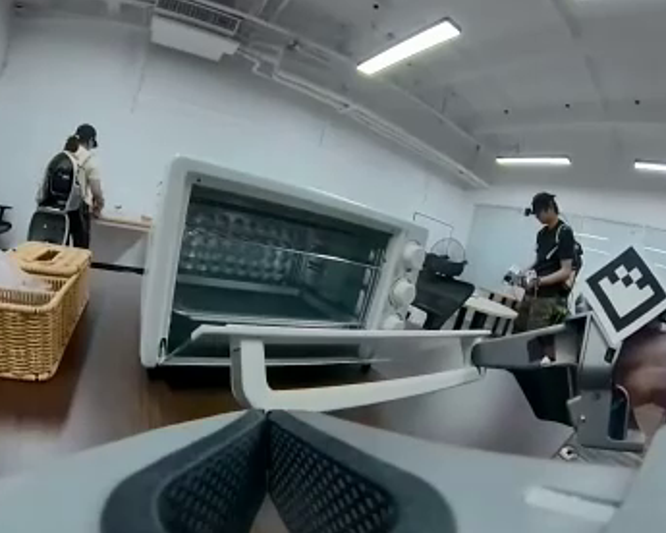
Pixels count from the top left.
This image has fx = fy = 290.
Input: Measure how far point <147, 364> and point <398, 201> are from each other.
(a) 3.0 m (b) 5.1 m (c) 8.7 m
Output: b
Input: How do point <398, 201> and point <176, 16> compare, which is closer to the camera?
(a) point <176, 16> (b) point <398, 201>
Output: a
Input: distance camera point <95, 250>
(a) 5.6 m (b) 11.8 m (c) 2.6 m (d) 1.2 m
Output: c
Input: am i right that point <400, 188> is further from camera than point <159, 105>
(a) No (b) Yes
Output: b
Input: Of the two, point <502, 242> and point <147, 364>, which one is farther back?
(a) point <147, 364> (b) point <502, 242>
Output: b
